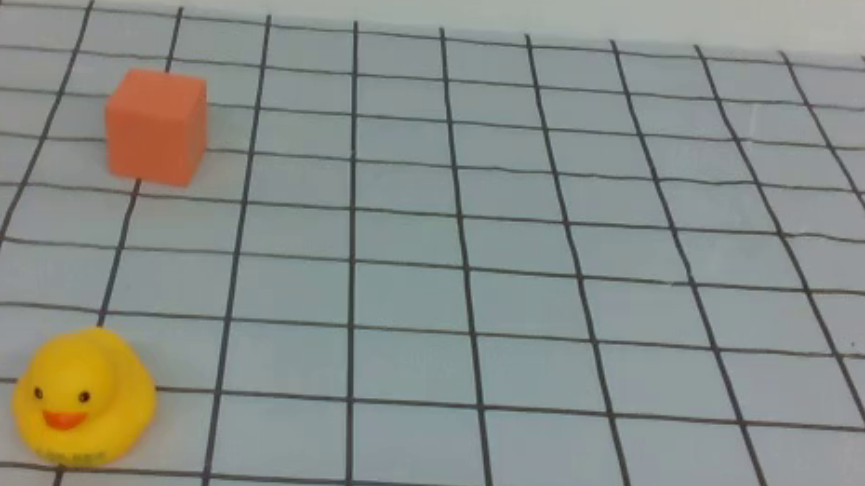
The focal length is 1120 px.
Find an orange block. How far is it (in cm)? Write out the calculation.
Position in the image: (159, 107)
Edge pixels: (156, 71), (156, 181)
Span in pixels = 181 - 71 = 110 px
Real span ≈ 5.0 cm
Distance from the camera = focal length × real span / span in pixels = 1120 × 5.0 / 110 = 50.9 cm
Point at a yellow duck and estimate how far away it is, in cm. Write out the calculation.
Position in the image: (84, 401)
Edge pixels: (33, 450), (132, 350)
Span in pixels = √((132 - 33)² + (450 - 350)²) = 141 px
Real span ≈ 4.8 cm
Distance from the camera = focal length × real span / span in pixels = 1120 × 4.8 / 141 = 38.1 cm
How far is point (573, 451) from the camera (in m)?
0.407
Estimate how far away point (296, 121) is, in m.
0.564
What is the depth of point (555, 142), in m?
0.569
